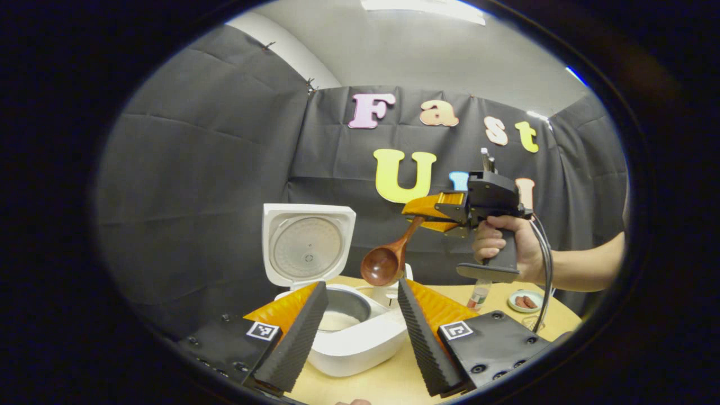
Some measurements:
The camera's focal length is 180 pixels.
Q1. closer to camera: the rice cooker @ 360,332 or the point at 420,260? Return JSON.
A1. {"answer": "rice cooker @ 360,332"}

